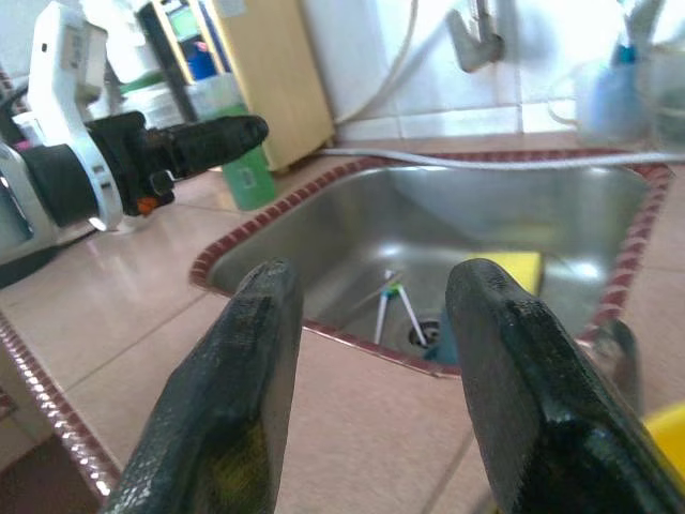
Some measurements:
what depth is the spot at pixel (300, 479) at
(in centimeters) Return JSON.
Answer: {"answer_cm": 21.5}
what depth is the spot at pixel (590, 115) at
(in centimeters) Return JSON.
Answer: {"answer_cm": 44.0}
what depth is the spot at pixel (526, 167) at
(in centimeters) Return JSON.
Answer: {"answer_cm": 47.1}
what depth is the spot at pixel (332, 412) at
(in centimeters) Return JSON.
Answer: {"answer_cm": 24.5}
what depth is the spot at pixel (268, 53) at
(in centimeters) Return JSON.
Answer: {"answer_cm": 61.0}
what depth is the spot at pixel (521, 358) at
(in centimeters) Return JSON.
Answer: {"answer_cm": 6.4}
